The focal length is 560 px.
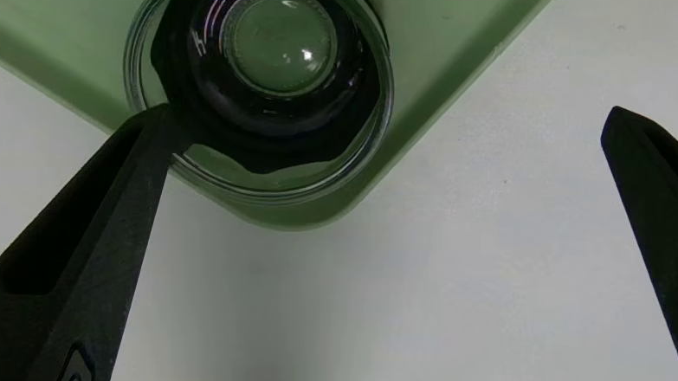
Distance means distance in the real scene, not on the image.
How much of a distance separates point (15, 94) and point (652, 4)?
240 millimetres

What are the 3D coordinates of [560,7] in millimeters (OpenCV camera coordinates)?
(77, -64, 192)

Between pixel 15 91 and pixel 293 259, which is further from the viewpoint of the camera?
pixel 293 259

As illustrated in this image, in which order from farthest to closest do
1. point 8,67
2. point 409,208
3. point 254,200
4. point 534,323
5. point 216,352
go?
1. point 216,352
2. point 534,323
3. point 409,208
4. point 8,67
5. point 254,200

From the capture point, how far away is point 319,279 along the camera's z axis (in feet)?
0.855

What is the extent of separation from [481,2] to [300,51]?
0.065m

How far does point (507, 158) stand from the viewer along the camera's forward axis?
22.3cm

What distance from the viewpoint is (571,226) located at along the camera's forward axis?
239mm

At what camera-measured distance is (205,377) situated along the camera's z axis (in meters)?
0.299

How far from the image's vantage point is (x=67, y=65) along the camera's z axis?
20.9 cm

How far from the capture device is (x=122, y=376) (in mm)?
303

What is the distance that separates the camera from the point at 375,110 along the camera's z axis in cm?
16.5

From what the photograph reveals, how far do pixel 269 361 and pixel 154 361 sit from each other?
60mm

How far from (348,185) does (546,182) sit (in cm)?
8.1

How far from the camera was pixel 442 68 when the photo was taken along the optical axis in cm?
20.3

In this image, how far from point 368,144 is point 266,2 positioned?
6.5 centimetres

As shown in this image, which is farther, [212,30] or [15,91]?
[15,91]

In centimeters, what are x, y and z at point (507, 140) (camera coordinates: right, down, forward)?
(6.6, -2.0, 21.9)

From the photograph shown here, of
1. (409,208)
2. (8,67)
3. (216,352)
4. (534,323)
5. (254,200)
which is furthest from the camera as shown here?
(216,352)

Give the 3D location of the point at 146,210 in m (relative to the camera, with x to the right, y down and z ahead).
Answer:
(-0.035, 0.004, 0.102)

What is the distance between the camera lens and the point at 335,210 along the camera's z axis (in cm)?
23.8

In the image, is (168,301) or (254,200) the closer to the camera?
(254,200)

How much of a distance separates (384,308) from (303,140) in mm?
109
